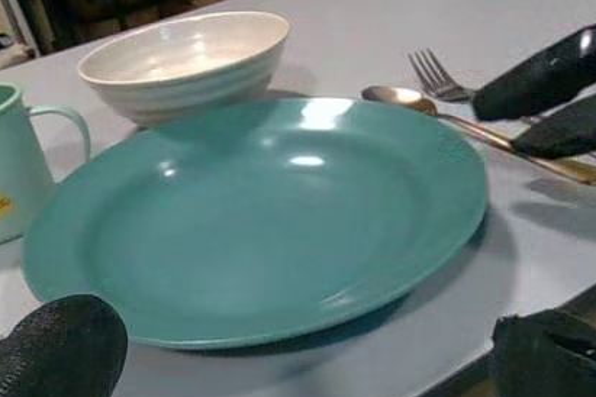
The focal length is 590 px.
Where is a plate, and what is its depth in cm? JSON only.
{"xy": [267, 220], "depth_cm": 31.6}
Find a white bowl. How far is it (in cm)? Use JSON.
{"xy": [173, 49], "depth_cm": 48.3}
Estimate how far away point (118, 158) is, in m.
0.36
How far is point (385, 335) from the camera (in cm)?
24.3
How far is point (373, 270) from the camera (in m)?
0.26
